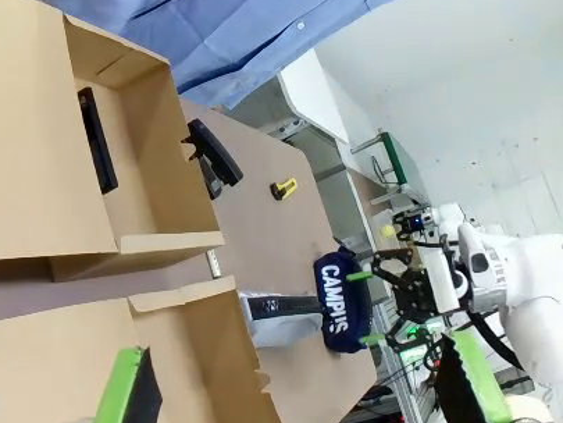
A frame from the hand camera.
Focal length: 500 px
1. How far is the spot at column 99, row 49 located from the spot at column 157, row 160? (in cm) Format: JSON
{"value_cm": 16}
2. Estimate depth: the spot at column 521, row 54. (in cm) Format: JSON
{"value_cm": 329}
3. The spot at column 373, row 176 — depth? (in cm) Format: JSON
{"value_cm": 240}
4. Is the spot at column 99, row 49 less than 28 cm out from the lens? Format: JSON
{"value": false}
5. For this image, determine the depth of the spot at column 528, row 121. (in cm) Format: JSON
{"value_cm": 322}
6. please estimate depth for the spot at column 437, row 184
(in cm) Format: JSON
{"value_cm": 343}
7. If I drew a straight line from the spot at column 528, row 121 to the spot at column 427, row 138, how long would it be? (in cm) Format: JSON
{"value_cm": 75}
